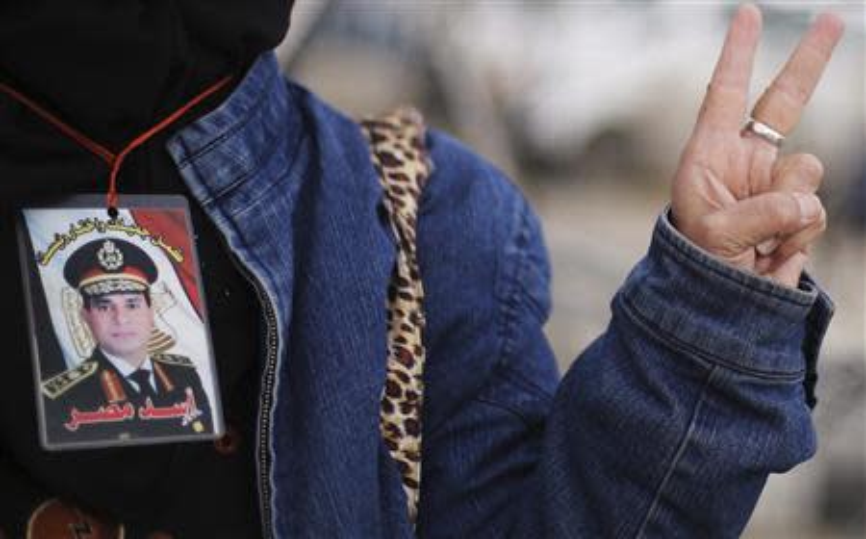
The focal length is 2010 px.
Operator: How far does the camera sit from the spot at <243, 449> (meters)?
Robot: 1.077 meters
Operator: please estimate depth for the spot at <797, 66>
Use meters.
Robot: 1.114 meters
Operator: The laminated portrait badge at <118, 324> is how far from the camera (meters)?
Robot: 1.040 meters
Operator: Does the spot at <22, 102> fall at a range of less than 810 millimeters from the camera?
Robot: No
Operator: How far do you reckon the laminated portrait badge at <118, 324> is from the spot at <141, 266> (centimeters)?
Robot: 3.4 centimeters
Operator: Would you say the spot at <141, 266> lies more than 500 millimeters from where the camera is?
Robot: Yes
